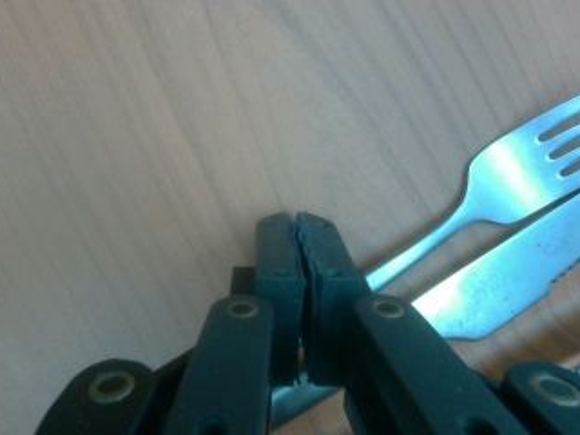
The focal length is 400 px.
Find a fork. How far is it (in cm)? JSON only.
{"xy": [524, 176], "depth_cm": 11.2}
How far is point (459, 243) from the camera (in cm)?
11.4
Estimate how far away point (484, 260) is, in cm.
11.1
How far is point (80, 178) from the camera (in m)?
0.109
